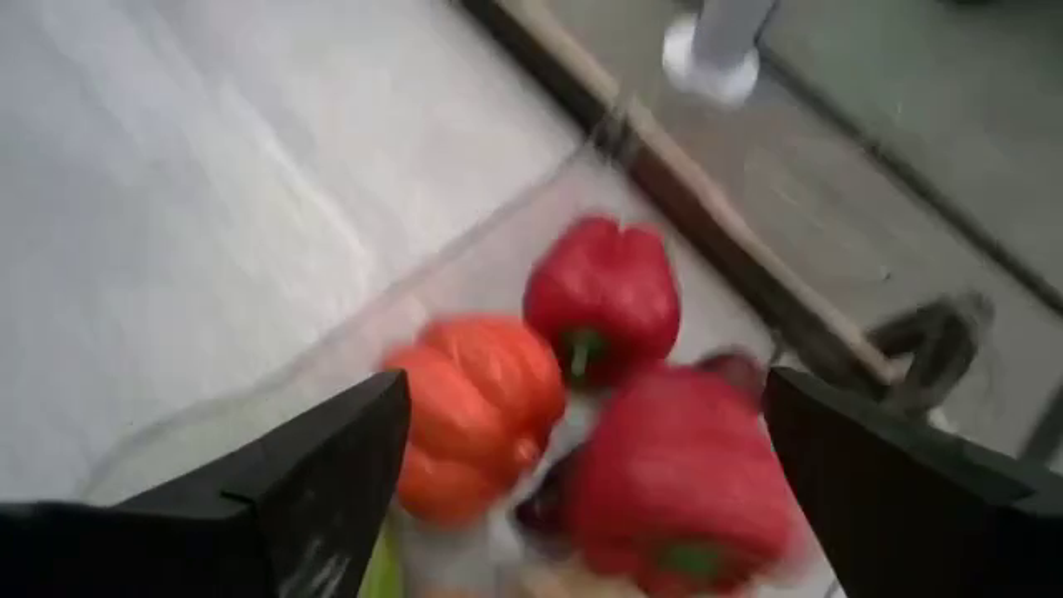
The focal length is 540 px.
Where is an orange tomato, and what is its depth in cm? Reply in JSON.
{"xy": [474, 407], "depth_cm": 18.6}
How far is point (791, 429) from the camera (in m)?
0.10
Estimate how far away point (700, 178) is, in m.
0.31
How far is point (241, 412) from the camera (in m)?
0.24
